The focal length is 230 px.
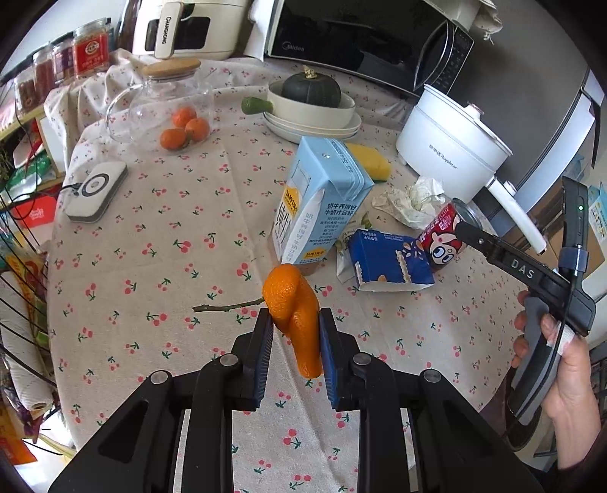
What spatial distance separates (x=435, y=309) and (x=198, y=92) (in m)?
0.440

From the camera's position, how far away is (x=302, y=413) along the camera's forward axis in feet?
0.495

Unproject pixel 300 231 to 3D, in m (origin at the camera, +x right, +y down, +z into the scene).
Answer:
(0.003, -0.016, 0.161)

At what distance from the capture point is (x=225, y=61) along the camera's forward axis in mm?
299

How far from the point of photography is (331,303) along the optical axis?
0.211 meters

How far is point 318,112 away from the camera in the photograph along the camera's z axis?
293 millimetres

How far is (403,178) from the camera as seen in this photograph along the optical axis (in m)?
0.376

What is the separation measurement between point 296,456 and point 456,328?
219 mm

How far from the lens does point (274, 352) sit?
0.175 metres

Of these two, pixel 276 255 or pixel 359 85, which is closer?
pixel 276 255

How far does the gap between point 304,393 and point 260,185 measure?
23.0cm

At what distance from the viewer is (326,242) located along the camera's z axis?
175mm

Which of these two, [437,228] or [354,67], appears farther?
[354,67]

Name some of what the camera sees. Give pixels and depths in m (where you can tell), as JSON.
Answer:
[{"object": "light blue milk carton", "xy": [318, 204], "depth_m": 0.139}, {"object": "microwave", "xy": [360, 34]}, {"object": "torn blue box", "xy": [390, 261], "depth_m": 0.212}, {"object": "can", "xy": [444, 235], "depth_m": 0.214}, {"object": "glass jar", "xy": [166, 102]}, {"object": "bare twig", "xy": [228, 307], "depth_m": 0.185}]

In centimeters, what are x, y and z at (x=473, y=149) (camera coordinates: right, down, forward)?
(31.0, -18.6, 28.9)

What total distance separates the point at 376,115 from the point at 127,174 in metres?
0.539

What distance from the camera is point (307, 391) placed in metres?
0.162

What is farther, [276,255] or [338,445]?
[276,255]
